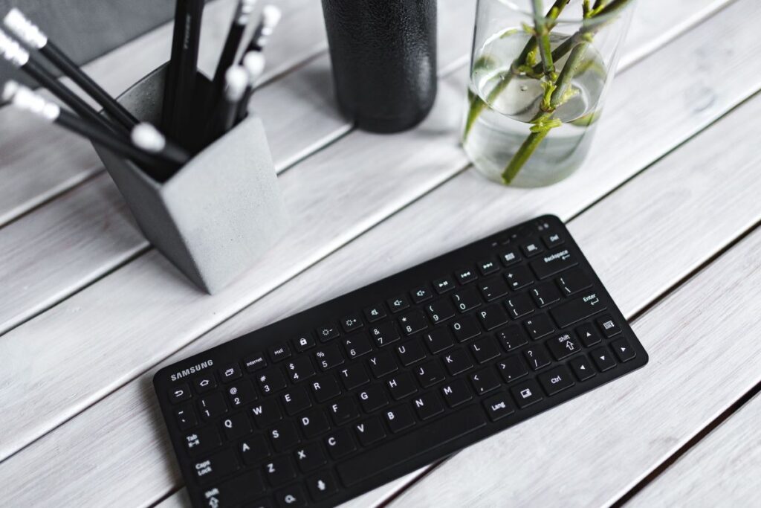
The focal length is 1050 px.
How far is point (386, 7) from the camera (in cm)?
59.7
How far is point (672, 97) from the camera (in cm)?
70.2
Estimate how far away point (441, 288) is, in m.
0.621
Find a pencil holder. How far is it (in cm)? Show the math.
Position in the image: (203, 195)
Opposite edges: (130, 89), (250, 264)
Apparent size = sqrt((250 - 130)**2 + (264 - 89)**2) = 212 px
True size ~ 11.7 cm
Distance from the camera = focal length * true size / apparent size = 1050 * 11.7 / 212 = 57.9 cm
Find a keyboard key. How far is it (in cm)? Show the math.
Position in the image: (410, 445)
Opposite edges: (340, 476), (483, 415)
Apparent size = sqrt((483 - 340)**2 + (476 - 415)**2) = 155 px
True size ~ 8.5 cm
Distance from the camera = focal length * true size / apparent size = 1050 * 8.5 / 155 = 57.6 cm
